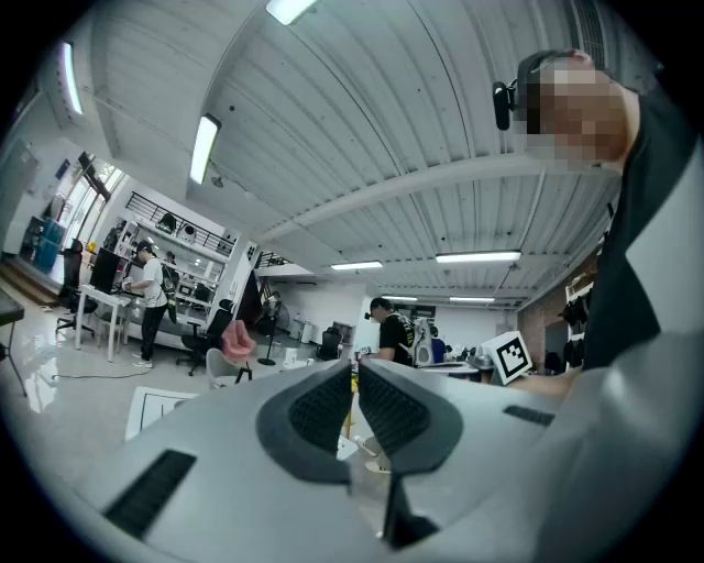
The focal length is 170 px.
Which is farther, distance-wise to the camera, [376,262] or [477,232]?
[376,262]

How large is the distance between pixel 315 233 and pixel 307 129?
2.131 meters

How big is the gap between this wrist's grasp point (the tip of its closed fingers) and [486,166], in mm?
1855

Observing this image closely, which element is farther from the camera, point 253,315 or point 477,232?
point 253,315

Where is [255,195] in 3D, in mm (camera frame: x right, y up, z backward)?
(-1329, 1155, -1933)

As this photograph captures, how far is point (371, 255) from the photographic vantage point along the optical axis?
3.708m

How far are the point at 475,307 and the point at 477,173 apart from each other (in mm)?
4971

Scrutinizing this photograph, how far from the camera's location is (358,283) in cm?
525.9

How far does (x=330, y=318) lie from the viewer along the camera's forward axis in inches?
205.80

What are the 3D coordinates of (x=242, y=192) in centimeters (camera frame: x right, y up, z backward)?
(-182.8, 143.5, -226.4)

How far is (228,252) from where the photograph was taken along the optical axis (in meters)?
7.608

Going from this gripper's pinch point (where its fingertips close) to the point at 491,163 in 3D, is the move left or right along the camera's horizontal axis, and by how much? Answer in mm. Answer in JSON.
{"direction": "right", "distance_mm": 1223}

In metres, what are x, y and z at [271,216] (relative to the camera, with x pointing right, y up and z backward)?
(-1.553, 1.205, -2.846)

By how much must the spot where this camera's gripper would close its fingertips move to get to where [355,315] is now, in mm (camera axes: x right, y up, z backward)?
(73, -1027, -4848)

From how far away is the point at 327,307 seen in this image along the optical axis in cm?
540.2

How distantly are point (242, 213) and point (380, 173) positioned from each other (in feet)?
9.293

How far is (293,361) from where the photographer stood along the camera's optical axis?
1.746 meters

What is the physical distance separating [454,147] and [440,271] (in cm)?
294.1

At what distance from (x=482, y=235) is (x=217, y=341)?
168.10 inches

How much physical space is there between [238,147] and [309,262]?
11.375 feet

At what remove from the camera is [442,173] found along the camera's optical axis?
1.318 m

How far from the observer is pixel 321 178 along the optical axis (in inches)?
72.84

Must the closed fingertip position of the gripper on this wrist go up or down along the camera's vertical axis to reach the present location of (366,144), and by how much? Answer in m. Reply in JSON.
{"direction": "up", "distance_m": 1.354}

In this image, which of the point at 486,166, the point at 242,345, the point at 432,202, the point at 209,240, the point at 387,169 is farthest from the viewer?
the point at 209,240

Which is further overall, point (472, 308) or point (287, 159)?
point (472, 308)

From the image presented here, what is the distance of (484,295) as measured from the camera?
13.023ft

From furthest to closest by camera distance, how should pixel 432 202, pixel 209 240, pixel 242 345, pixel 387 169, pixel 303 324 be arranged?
1. pixel 209 240
2. pixel 303 324
3. pixel 242 345
4. pixel 432 202
5. pixel 387 169
